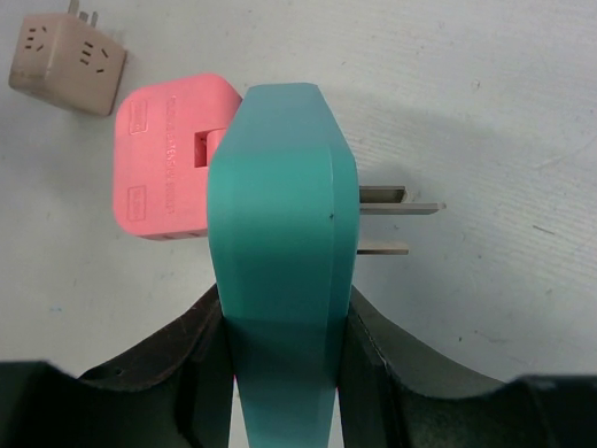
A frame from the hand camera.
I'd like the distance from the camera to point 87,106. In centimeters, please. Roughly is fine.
34 centimeters
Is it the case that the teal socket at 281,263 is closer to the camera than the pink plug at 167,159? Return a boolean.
true
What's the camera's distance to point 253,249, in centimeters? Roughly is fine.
9 centimeters
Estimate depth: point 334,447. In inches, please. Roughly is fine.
10 inches
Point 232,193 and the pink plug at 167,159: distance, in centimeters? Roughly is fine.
10 centimeters
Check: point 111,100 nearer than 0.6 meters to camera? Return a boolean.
true
